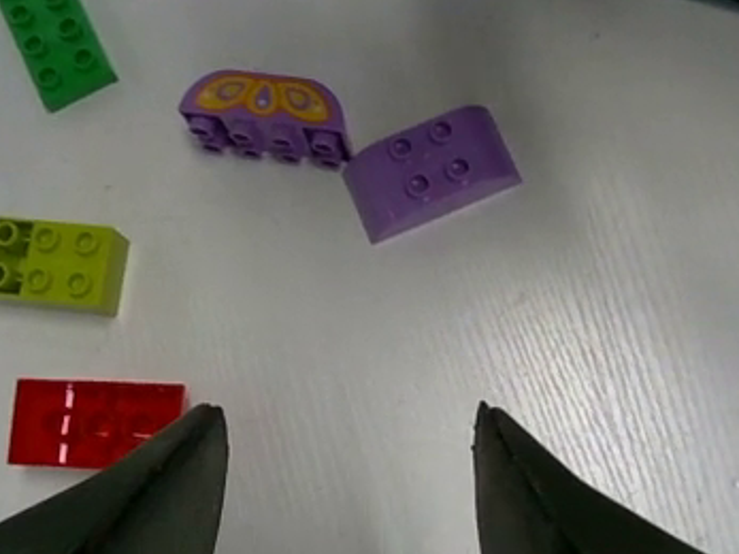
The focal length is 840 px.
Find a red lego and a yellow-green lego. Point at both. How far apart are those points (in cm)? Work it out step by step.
Red lego: at (69, 422), depth ~ 30.3 cm
Yellow-green lego: at (45, 263), depth ~ 31.7 cm
Difference in the image plane ~ 6.1 cm
Depth difference = 31.7 - 30.3 = 1.4 cm
Total distance = sqrt(difference in the image plane**2 + depth difference**2) = sqrt(6.1**2 + 1.4**2) = 6.3 cm
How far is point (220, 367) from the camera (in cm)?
32.3
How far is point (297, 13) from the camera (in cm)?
34.8
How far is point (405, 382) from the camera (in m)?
0.32
